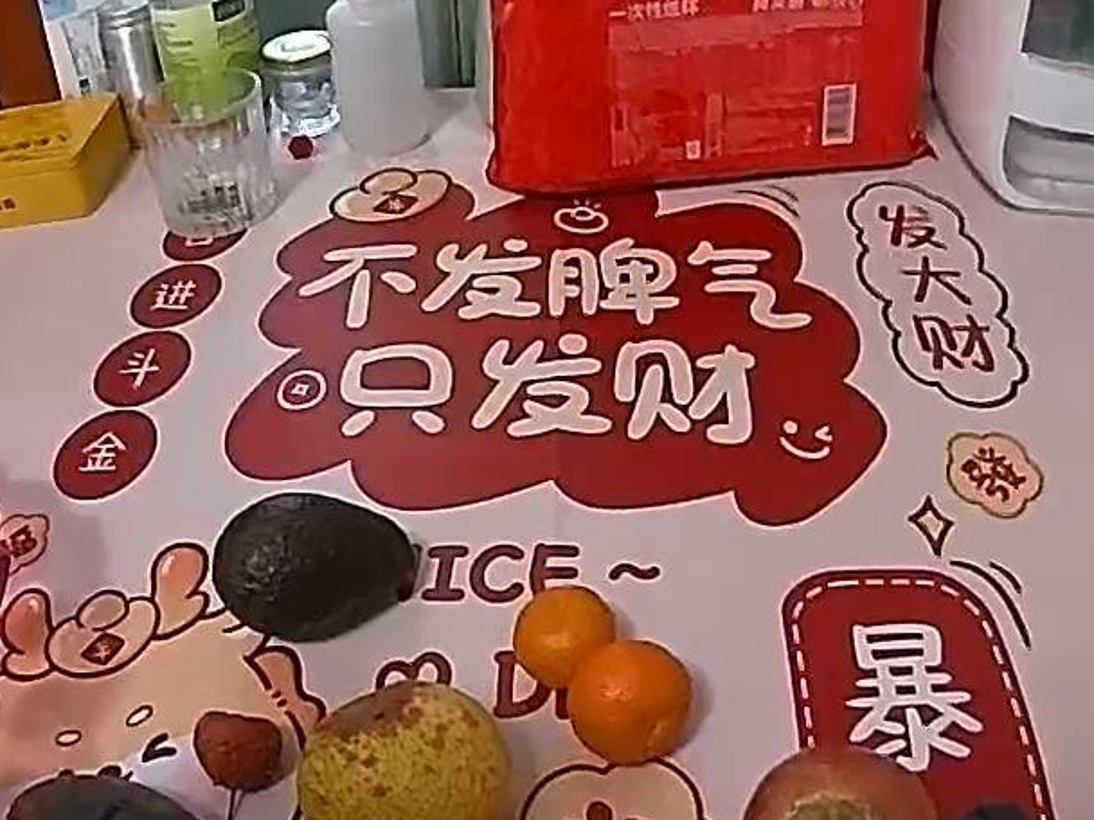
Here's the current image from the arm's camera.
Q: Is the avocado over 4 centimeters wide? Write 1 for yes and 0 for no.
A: 1
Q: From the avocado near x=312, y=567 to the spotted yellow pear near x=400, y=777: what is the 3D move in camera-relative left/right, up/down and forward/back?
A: 4.4 centimeters to the right, then 6.2 centimeters down, then 7.9 centimeters back.
